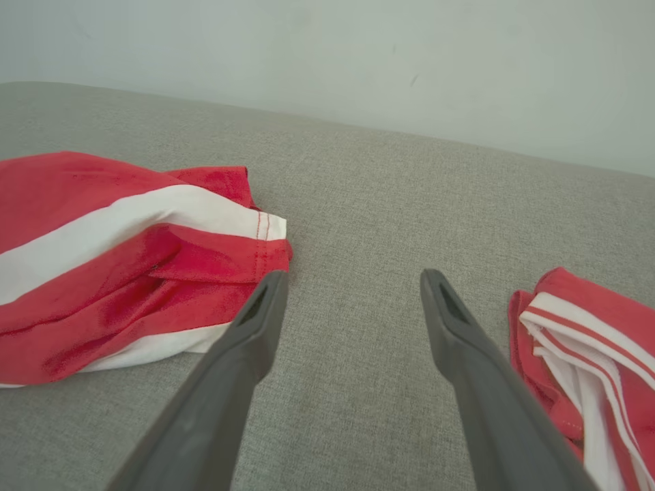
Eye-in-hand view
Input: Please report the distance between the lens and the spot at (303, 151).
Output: 312 millimetres
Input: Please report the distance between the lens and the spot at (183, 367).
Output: 183 millimetres
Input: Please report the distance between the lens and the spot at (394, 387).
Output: 169 millimetres
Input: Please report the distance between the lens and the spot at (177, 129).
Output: 343 millimetres
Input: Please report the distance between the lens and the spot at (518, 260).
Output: 217 millimetres
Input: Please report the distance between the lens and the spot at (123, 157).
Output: 305 millimetres
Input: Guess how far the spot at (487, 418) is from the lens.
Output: 60 millimetres
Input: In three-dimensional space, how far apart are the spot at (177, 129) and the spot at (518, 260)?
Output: 330 millimetres
